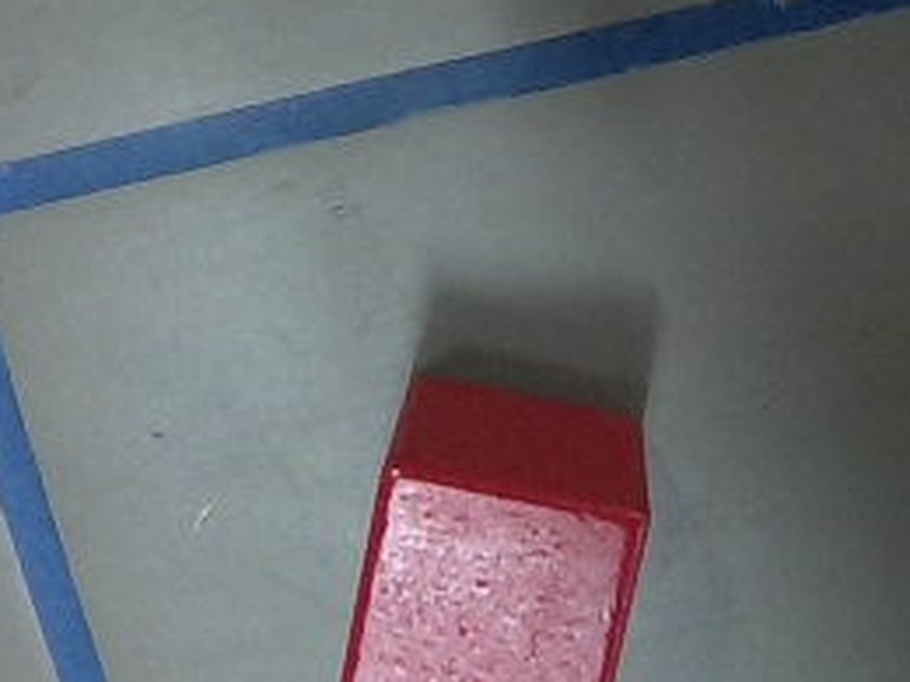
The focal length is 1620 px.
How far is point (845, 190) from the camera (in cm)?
33.0
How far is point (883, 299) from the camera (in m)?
0.336
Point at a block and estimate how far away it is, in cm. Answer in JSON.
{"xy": [512, 498], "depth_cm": 29.2}
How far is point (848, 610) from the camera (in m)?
0.351
